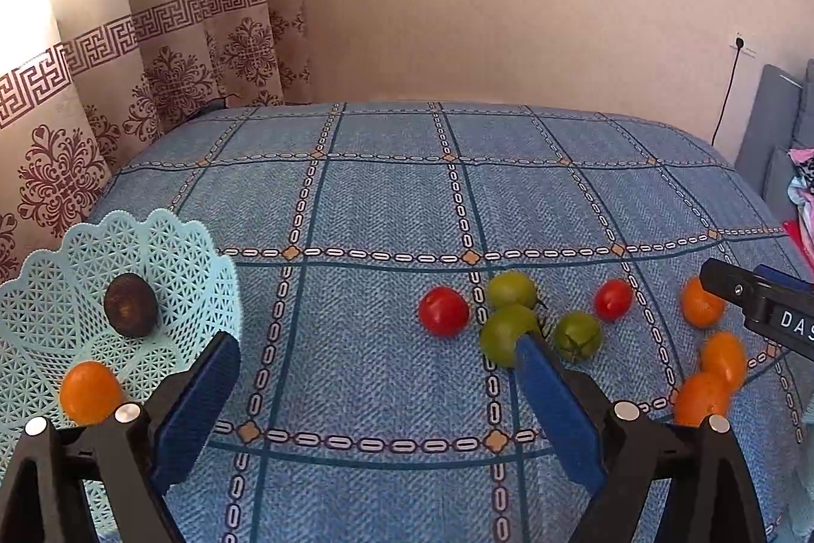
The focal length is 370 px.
Width-wise, the red tomato @ (443, 309) comes in at 2.9 centimeters.
The smaller green tomato @ (509, 287) appears at a camera distance of 21.0 centimeters.
